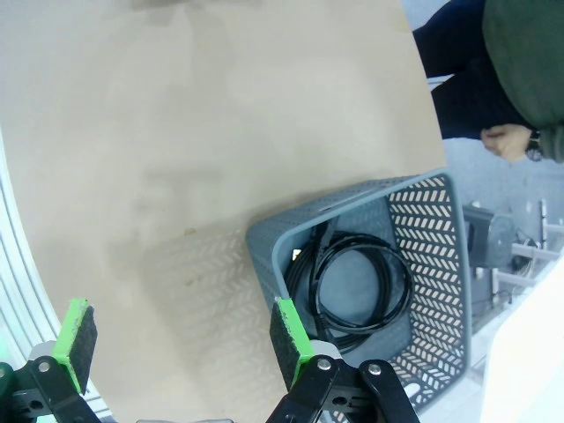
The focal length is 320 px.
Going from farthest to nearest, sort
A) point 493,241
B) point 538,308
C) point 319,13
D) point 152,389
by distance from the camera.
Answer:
point 493,241, point 538,308, point 319,13, point 152,389

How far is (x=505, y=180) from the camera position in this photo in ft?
5.611

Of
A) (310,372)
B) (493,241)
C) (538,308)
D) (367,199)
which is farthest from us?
(493,241)

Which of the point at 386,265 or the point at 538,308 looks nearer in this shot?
the point at 386,265

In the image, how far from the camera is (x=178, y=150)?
1.095ft

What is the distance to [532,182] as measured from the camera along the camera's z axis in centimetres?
184.9

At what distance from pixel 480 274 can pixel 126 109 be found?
197.6cm

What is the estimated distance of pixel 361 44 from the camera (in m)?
0.398

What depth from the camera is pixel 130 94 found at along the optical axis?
30.9cm

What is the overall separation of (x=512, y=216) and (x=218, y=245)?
2150 millimetres

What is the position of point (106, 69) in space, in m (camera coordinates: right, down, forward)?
(-0.199, -0.168, 0.295)

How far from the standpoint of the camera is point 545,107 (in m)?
0.433

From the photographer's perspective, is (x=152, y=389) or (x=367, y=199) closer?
(x=367, y=199)

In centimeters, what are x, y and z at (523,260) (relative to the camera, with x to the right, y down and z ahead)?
(171.7, 30.5, 179.1)

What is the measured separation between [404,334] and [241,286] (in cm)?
28.6

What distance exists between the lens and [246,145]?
35.9 centimetres

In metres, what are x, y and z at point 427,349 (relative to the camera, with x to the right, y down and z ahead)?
(0.229, 0.208, 0.437)

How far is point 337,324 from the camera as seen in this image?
1.321 ft

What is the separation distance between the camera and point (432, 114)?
0.450m

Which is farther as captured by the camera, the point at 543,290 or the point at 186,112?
the point at 543,290

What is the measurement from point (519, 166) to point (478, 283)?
2.935 ft

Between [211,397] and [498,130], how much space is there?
742 millimetres

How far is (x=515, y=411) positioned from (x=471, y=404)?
0.388 metres
